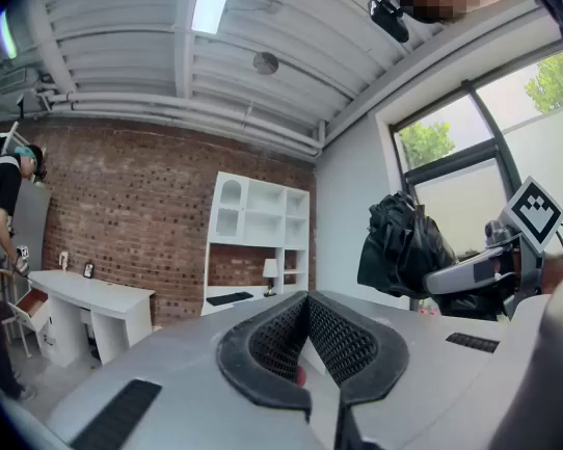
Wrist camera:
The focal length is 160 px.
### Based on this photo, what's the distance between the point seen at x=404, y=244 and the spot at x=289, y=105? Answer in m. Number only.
2.08

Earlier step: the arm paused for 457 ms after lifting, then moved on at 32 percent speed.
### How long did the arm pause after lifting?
It paused for 457 ms.

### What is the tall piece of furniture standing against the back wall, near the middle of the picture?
a white shelving unit

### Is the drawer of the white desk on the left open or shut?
The drawer is open.

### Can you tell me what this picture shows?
A wrist or gripper camera looks past two dark textured fingers at a pale tabletop in a high-ceilinged room with a brick wall, white furniture, large windows and a person at the left edge.

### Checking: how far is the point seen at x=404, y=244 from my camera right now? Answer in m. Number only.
0.15

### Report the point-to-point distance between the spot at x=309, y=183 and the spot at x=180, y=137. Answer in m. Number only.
1.75

